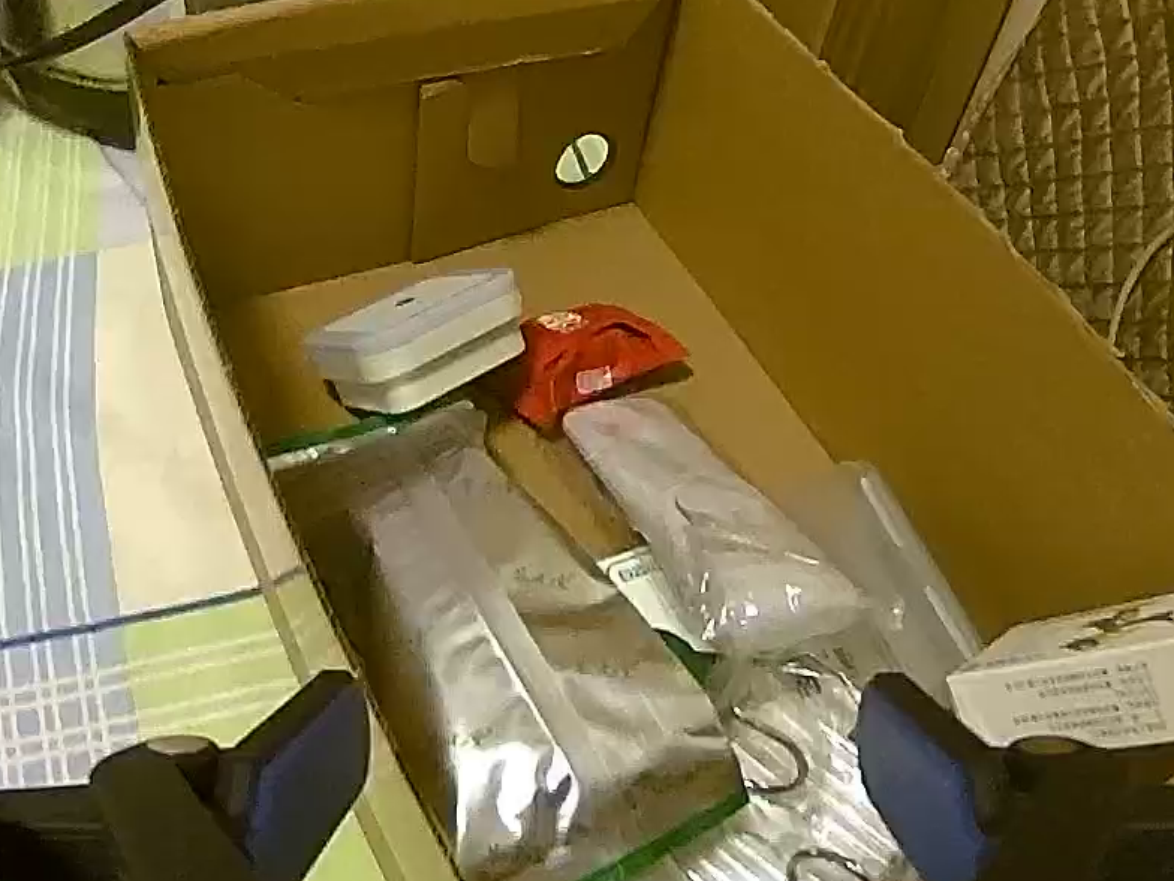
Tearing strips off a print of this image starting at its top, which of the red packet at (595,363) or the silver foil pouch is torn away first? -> The red packet.
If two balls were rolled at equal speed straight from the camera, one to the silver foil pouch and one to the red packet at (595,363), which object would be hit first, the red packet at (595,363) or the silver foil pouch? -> The silver foil pouch.
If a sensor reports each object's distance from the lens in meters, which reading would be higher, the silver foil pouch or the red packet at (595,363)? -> The red packet.
